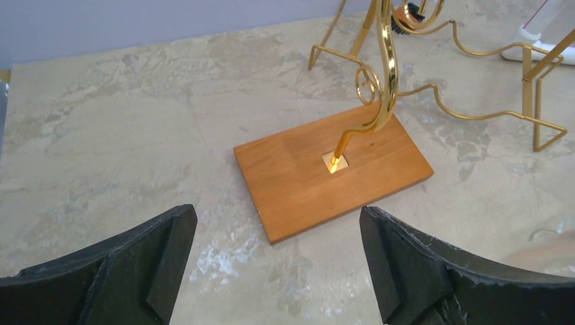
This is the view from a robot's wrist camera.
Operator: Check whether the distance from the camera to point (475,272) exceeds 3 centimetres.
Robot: Yes
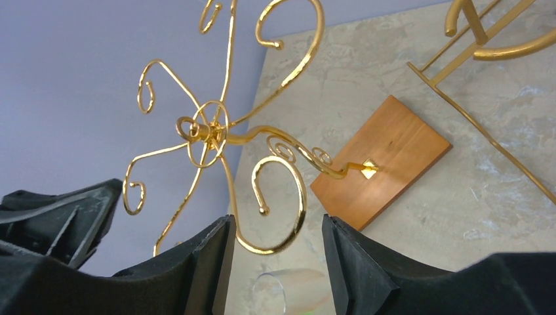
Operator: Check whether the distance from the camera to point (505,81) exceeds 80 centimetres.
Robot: No
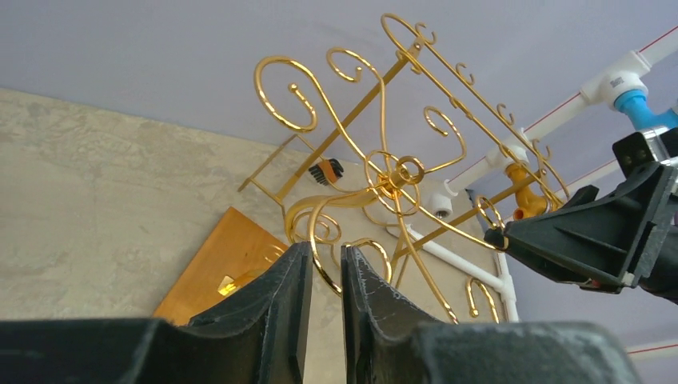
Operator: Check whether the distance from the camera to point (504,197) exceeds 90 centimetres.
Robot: No
